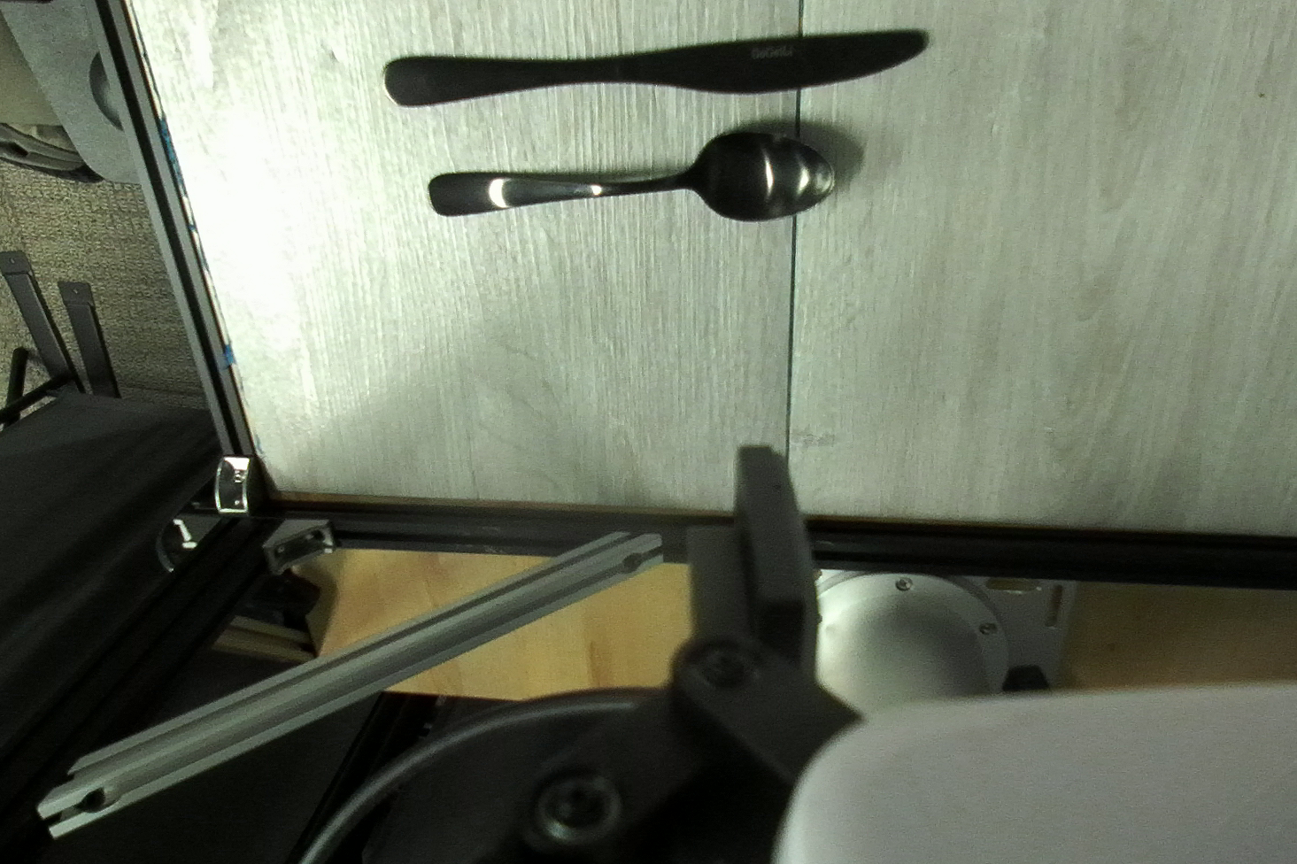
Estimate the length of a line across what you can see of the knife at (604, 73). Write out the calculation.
Real size ≈ 23.7 cm
Endpoints: (386, 85), (913, 57)
Apparent size = √((913 − 386)² + (85 − 57)²) = 528 px
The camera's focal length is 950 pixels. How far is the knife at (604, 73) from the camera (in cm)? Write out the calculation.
Depth = focal length × real size / apparent size = 950 × 23.7 / 528 = 42.6 cm
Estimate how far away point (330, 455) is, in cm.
55.8
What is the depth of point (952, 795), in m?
0.07
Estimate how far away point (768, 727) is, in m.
0.10
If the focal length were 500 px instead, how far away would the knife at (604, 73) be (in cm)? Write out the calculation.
Depth = focal length × real size / apparent size = 500 × 23.7 / 528 = 22.4 cm
